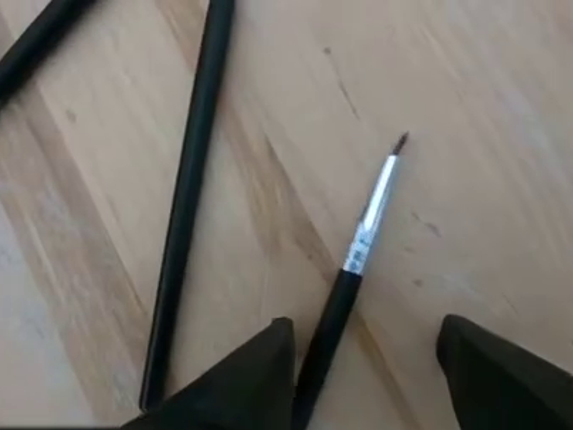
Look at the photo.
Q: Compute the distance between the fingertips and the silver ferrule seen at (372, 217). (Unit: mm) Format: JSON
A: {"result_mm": 32}
